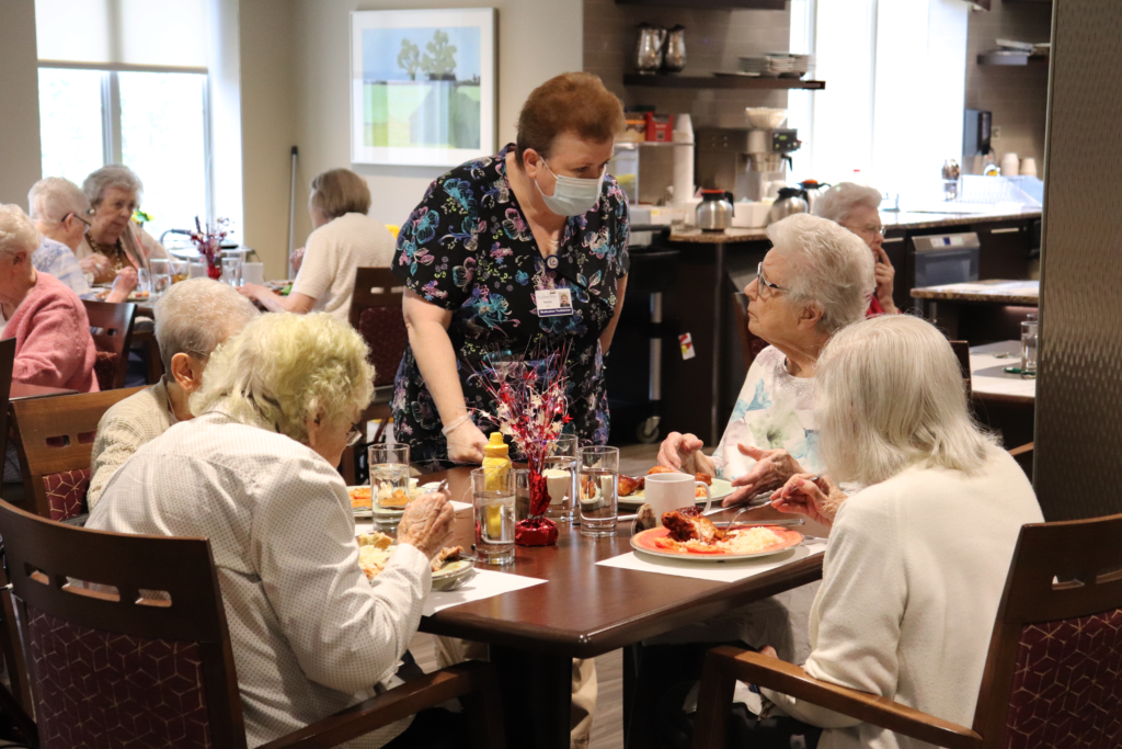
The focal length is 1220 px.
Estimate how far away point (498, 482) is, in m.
2.164
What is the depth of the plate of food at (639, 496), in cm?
244.5
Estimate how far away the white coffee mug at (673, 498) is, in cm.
225.4
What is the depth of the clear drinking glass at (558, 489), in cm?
229.7
